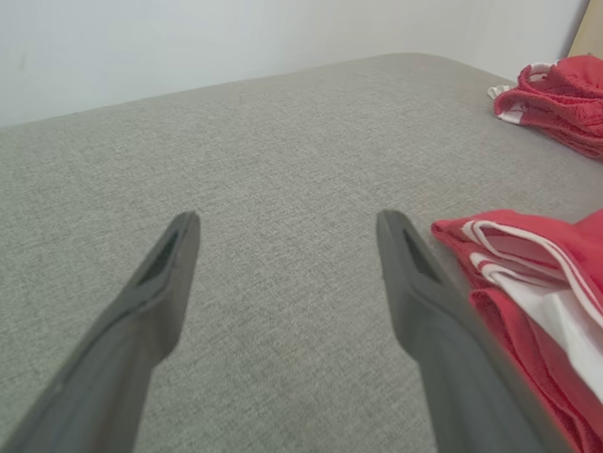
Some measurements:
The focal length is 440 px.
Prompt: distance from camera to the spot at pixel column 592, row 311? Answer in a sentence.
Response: The camera sees the spot at pixel column 592, row 311 at a depth of 174 mm.

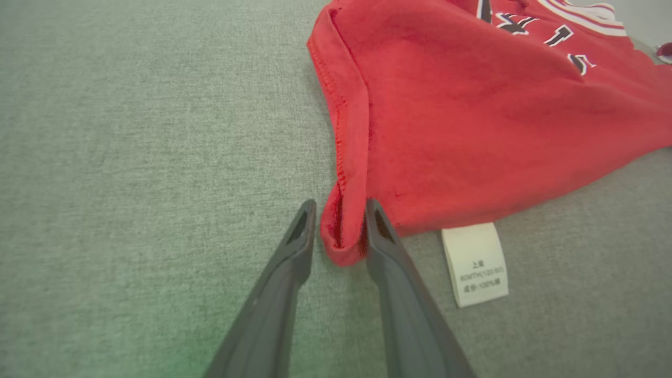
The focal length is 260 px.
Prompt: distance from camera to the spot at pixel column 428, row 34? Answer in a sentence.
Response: The camera sees the spot at pixel column 428, row 34 at a depth of 158 mm.

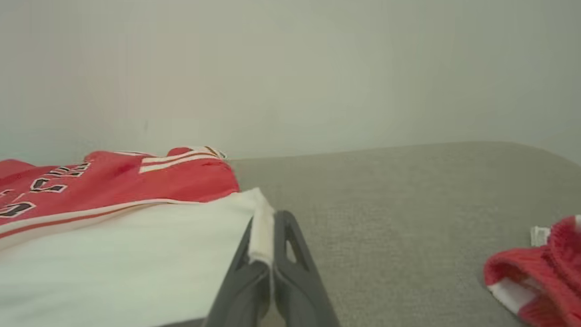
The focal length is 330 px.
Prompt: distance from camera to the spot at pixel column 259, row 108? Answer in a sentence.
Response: The camera sees the spot at pixel column 259, row 108 at a depth of 484 mm.

